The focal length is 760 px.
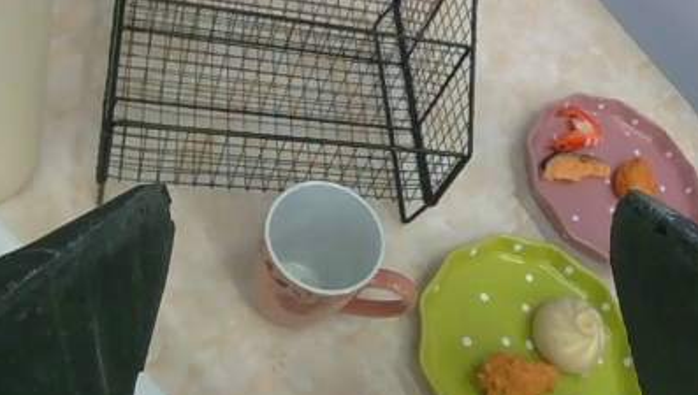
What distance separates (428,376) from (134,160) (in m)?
0.278

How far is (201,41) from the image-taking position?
66.5 cm

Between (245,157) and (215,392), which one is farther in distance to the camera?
(245,157)

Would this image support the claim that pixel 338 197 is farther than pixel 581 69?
No

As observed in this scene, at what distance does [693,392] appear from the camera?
0.110 m

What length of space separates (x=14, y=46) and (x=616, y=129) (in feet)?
1.901

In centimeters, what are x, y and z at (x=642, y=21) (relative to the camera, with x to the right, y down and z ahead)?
(37.4, -22.3, 93.2)

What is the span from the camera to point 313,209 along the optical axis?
0.526 m

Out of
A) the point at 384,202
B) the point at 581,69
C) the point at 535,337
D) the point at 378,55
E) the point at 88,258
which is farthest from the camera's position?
the point at 581,69

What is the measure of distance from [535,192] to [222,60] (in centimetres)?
30.9

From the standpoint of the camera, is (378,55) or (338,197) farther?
(378,55)

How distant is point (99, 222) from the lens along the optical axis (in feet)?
0.405

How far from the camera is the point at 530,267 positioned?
2.140ft

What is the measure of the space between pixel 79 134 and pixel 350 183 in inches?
8.71

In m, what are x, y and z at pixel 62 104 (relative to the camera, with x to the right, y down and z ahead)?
(-0.227, -0.075, 0.608)

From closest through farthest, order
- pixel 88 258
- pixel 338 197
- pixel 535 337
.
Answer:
1. pixel 88 258
2. pixel 338 197
3. pixel 535 337

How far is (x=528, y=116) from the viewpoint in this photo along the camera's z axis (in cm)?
75.6

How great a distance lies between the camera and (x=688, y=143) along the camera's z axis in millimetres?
810

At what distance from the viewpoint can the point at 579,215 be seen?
696mm

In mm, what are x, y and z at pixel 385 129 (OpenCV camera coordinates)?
(34, -63, 687)

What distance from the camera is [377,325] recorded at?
0.596m

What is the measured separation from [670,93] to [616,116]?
121mm

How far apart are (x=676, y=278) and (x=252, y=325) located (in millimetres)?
474
